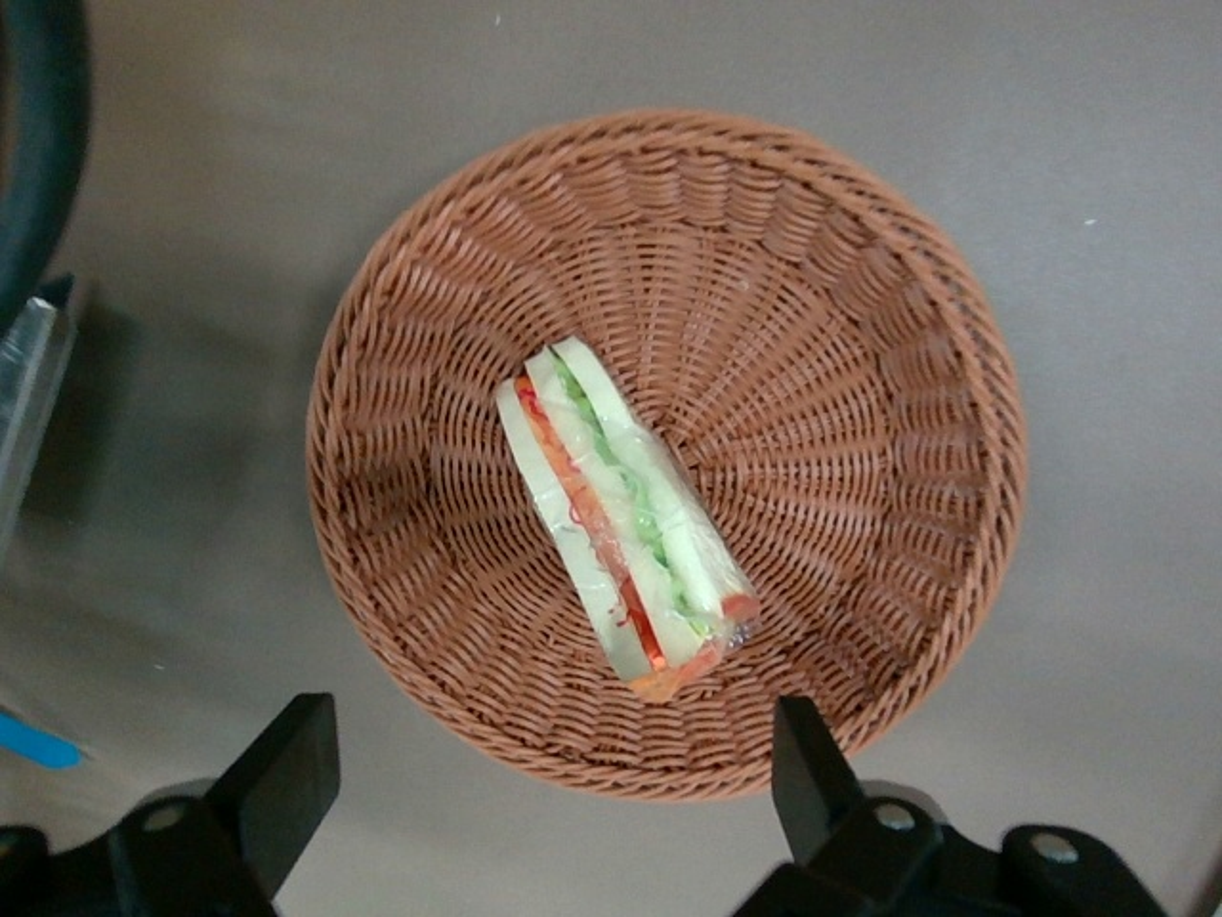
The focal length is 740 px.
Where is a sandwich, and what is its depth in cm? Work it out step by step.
Position in the image: (623, 541)
Edge pixels: (559, 553), (680, 477)
Size in pixels = √((680 - 559)² + (553 - 477)²) = 143 px
True size ≈ 5.3 cm
Depth = focal length · true size / size in pixels = 740 · 5.3 / 143 = 27.4 cm
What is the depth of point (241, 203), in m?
0.342
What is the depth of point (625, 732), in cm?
35.2
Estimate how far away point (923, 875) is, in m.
0.093
